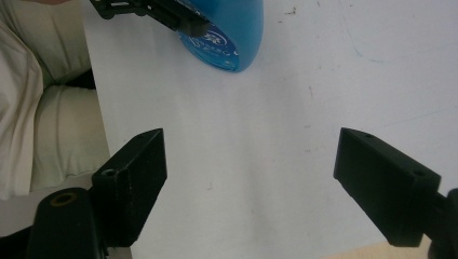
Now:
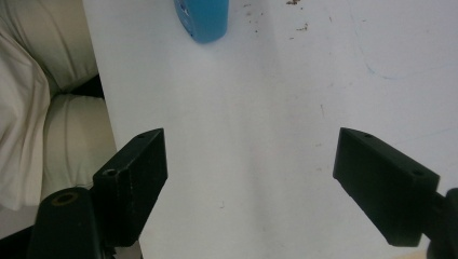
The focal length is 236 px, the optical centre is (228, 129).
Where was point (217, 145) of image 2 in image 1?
[206, 126]
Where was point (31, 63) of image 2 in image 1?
[26, 51]
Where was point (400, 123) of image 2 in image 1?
[388, 105]
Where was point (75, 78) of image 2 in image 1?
[69, 69]
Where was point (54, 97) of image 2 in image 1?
[47, 88]
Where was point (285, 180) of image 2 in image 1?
[274, 162]
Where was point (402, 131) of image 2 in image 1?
[390, 113]
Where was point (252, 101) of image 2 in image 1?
[240, 83]
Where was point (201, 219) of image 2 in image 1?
[188, 200]
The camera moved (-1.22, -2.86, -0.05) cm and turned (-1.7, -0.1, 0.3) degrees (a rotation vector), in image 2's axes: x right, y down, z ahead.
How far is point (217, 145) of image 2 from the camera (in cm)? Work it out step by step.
Match in image 1: (206, 126)
Lens distortion: small
With the camera's turn undone = (206, 126) rotated by (1.7, 0.1, -0.3) degrees = (206, 119)
Shift in y = 119 - 145 = -26 px
Pixels from centre = 119 - 129 = -10 px
Depth = (focal length * move down - pixels from centre * move ahead) / shift = (236 * (-2.86) - (-10) * (-0.05)) / (-26) = (-674.96 - 0.5) / (-26) = -675.46 / (-26) = 26.0 cm
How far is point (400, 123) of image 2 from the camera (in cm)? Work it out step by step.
Match in image 1: (388, 105)
Lens distortion: small
With the camera's turn undone = (388, 105) rotated by (1.7, 0.1, -0.3) degrees = (389, 97)
Shift in y = 97 - 123 = -26 px
Pixels from centre = 97 - 129 = -32 px
Depth = (focal length * move down - pixels from centre * move ahead) / shift = (236 * (-2.86) - (-32) * (-0.05)) / (-26) = (-674.96 - 1.6) / (-26) = -676.56 / (-26) = 26.0 cm
